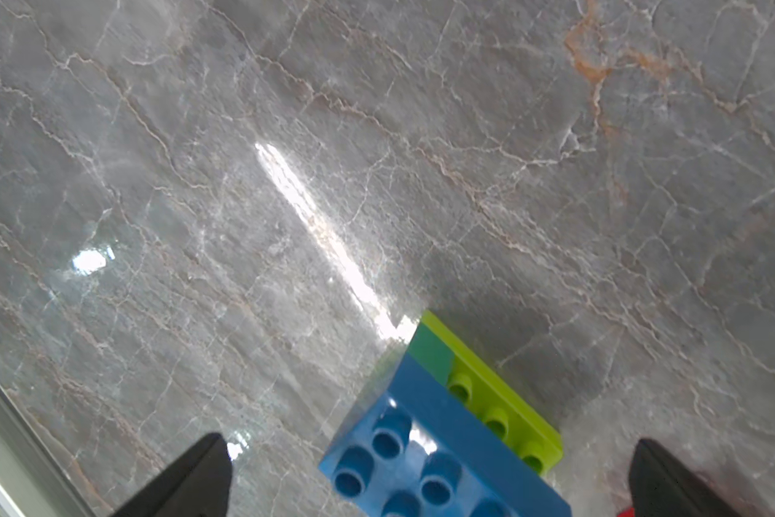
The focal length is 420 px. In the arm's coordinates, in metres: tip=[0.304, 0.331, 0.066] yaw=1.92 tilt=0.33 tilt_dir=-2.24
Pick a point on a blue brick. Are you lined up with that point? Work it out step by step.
Blue brick: at (453, 500)
Going straight down, the gripper lands at: (431, 437)
Offset right in the image ≈ 0.007 m
Offset up in the image ≈ -0.013 m
Image right, in the arm's axes = (cos(yaw), sin(yaw)) = (cos(1.92), sin(1.92)) = (-0.342, 0.940)
Image up, in the arm's axes = (-sin(yaw), cos(yaw)) = (-0.940, -0.342)
Move = offset right · image right + offset up · image up = 0.007 · (-0.342, 0.940) + (-0.013) · (-0.940, -0.342) = (0.010, 0.011) m
Goal = tip + move = (0.304, 0.331) + (0.010, 0.011) = (0.314, 0.342) m
Distance to move = √(0.010² + 0.011²) = 0.015 m
Lined up (within 0.02 m)? 0.015 < 0.02, so yes
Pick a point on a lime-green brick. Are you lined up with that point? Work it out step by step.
Lime-green brick: at (474, 384)
Going straight down, the gripper lands at: (431, 437)
Offset right in the image ≈ 0.009 m
Offset up in the image ≈ -0.007 m, ignoring height (the point only appears above the landing spot because of the viewpoint)
Image right, in the arm's axes = (cos(yaw), sin(yaw)) = (cos(1.92), sin(1.92)) = (-0.342, 0.940)
Image up, in the arm's axes = (-sin(yaw), cos(yaw)) = (-0.940, -0.342)
Move = offset right · image right + offset up · image up = 0.009 · (-0.342, 0.940) + (-0.007) · (-0.940, -0.342) = (0.004, 0.011) m
Goal = tip + move = (0.304, 0.331) + (0.004, 0.011) = (0.308, 0.342) m
Distance to move = √(0.004² + 0.011²) = 0.012 m
Lined up (within 0.02 m)? 0.012 < 0.02, so yes
